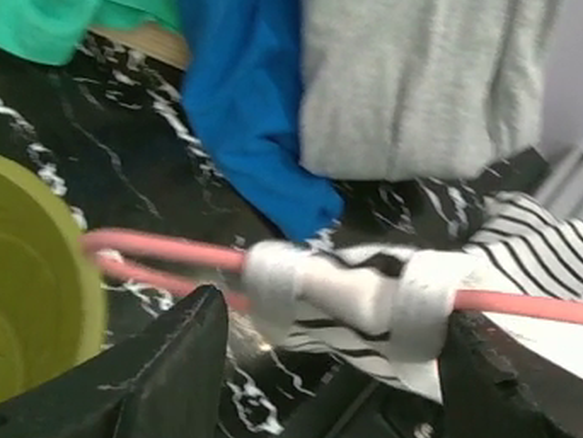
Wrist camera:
Distance between the point at column 130, row 184 and the point at column 323, row 144 please
Give it in cm. No need to be exact.
15 cm
I need to know: is the point at column 423, row 26 nearer the camera than the point at column 510, row 426 is? Answer yes or no.
No.
How far away does the point at column 323, row 144 sit from the point where this was shot (cm)? No need to be exact.
That's 51 cm.
How far does the camera sit from the point at column 130, row 184 (cm)? No need to be exact.
Its depth is about 49 cm.
